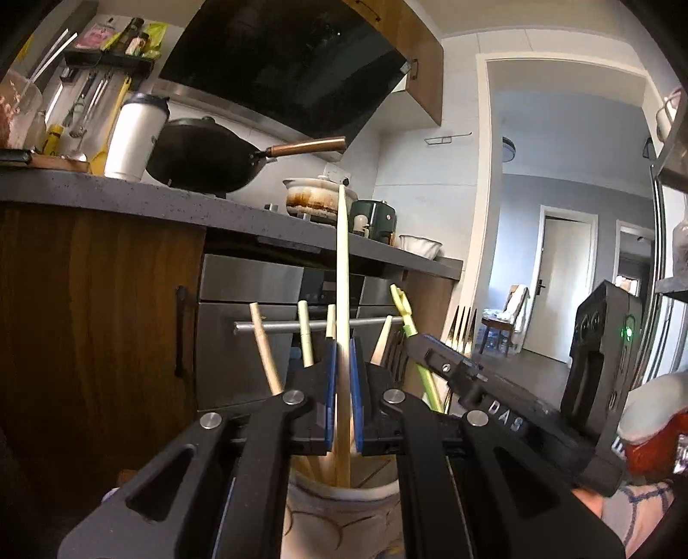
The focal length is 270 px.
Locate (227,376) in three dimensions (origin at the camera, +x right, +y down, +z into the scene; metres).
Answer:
(-0.208, 0.172, 0.434)

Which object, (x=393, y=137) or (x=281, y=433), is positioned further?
(x=393, y=137)

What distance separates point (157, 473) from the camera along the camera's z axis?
42 millimetres

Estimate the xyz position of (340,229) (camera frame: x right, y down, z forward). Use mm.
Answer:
(0, -37, 184)

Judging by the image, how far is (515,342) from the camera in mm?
2855

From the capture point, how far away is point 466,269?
1077 millimetres

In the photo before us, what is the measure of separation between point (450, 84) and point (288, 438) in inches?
67.03

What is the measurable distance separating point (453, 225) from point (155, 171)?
1166 millimetres

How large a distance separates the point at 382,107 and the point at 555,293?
3456 mm

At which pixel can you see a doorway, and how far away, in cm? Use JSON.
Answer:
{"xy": [563, 275], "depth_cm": 275.3}

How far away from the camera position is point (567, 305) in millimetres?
2692

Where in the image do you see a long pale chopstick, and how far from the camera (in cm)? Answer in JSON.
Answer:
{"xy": [343, 267], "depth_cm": 15.9}

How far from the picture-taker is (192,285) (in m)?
0.363

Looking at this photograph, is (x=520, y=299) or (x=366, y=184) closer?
(x=366, y=184)

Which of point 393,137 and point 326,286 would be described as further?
point 393,137

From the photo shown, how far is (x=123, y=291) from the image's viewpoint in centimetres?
28.3

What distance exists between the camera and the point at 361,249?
58.8 centimetres

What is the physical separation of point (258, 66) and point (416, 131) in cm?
94.2

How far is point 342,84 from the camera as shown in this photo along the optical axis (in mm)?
883

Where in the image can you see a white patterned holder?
(340, 516)
